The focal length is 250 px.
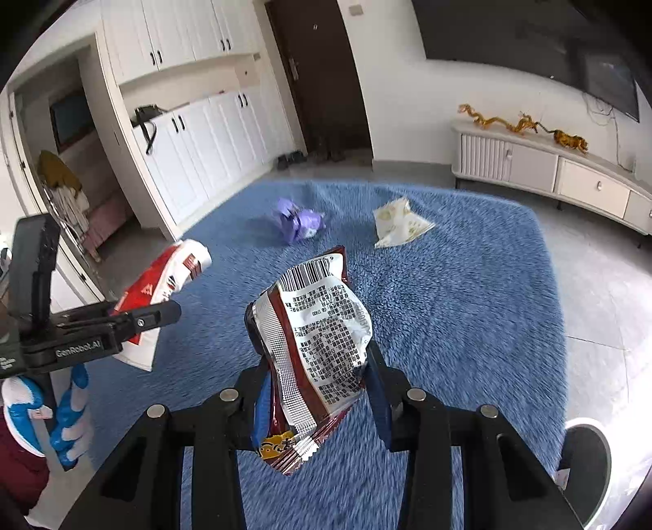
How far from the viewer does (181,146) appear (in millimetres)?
1423

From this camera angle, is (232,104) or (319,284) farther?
(232,104)

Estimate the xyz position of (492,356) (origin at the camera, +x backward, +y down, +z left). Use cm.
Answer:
(-15.8, 5.7, -13.4)

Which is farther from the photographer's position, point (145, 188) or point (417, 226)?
point (145, 188)

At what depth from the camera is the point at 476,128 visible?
3.125 feet

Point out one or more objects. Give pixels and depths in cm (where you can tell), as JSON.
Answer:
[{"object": "crumpled maroon-and-silver foil wrapper", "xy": [318, 338], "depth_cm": 10.5}, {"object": "round grey-rimmed container", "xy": [587, 469]}]

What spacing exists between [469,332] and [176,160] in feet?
6.423

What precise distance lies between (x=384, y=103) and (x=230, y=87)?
1599mm

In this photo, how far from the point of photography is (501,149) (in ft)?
2.972

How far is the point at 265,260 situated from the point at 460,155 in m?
1.291

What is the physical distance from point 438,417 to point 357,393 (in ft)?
0.133

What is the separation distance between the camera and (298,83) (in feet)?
6.300

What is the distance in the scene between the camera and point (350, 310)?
0.376 ft

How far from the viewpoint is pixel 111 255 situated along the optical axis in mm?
2029

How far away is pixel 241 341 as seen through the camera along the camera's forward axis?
9.02 inches

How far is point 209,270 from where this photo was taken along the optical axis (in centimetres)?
33.2

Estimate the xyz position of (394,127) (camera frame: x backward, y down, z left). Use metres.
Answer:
(-1.386, -1.041, -0.478)

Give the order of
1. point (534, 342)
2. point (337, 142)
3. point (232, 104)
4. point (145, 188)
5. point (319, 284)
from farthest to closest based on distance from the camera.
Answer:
1. point (337, 142)
2. point (232, 104)
3. point (145, 188)
4. point (534, 342)
5. point (319, 284)
